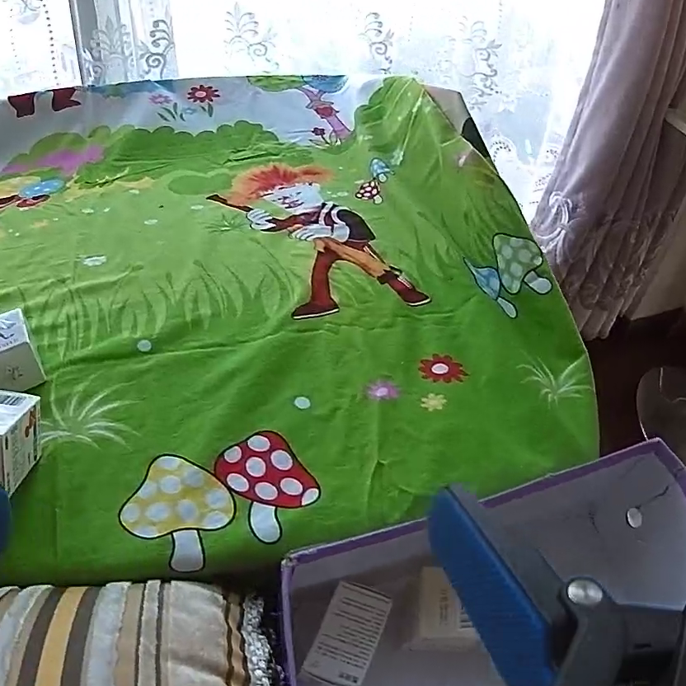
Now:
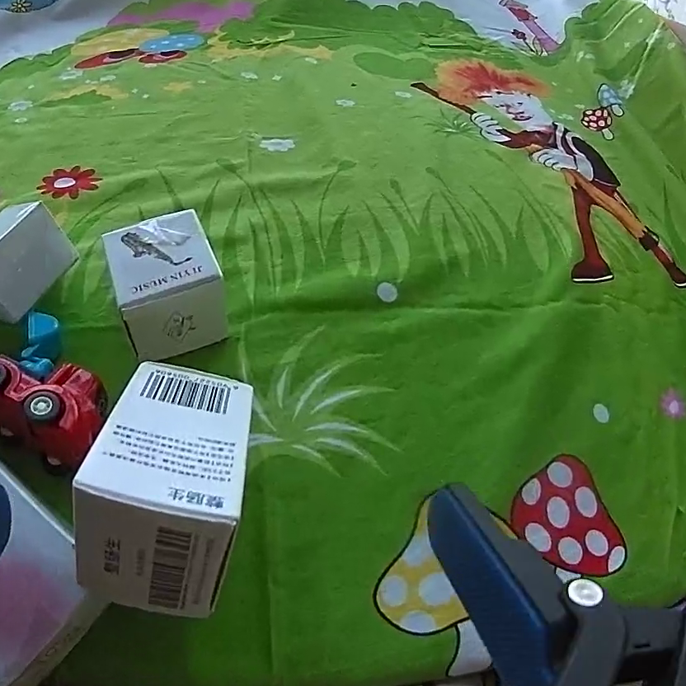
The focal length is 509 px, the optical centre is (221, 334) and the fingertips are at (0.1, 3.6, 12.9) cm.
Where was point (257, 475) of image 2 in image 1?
[53, 452]
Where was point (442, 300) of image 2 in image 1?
[183, 346]
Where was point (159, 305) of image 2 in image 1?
out of view
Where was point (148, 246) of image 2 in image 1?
out of view
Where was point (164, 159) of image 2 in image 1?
[22, 279]
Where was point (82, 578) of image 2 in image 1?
out of view
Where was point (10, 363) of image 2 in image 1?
out of view
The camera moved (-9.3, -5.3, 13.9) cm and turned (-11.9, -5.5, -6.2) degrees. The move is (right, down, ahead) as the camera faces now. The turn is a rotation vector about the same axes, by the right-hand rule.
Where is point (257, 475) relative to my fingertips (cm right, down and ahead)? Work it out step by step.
Match in image 1: (53, 452)
Lens distortion: too large to triangulate
Estimated depth ~ 18.4 cm
Right of the camera ~ 1.4 cm
Down from the camera ~ 5.3 cm
From the fingertips = (right, down, depth) - fingertips = (1.4, 5.3, 18.4) - (0.1, 3.6, 12.9) = (1.3, 1.7, 5.5) cm
Would closing now pinch that exact spot? no
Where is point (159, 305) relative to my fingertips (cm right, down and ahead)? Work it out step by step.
Match in image 1: out of view, so can't triangulate
Estimated depth ~ 18.4 cm
Right of the camera = (x - centre x) * depth / focal length = (159 - 221) * 18.4 / 509 = -2.2 cm
Down from the camera = (y - centre y) * depth / focal length = (305 - 334) * 18.4 / 509 = -1.0 cm
From the fingertips = (right, down, depth) - fingertips = (-2.2, -1.0, 18.4) - (0.1, 3.6, 12.9) = (-2.3, -4.6, 5.5) cm
Would closing now pinch that exact spot? no
